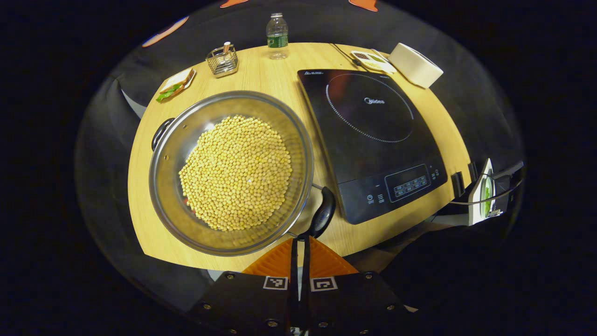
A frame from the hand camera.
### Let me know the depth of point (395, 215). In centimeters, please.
Approximately 21.3 centimeters.

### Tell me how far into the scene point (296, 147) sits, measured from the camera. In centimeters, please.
Close to 18.9 centimeters.

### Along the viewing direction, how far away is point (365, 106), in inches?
Close to 8.2 inches.

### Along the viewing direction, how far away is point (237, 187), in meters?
Somewhere near 0.204 meters.

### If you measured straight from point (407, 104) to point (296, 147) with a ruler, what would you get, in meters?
Around 0.261 meters.

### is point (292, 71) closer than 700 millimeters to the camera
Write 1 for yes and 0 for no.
1

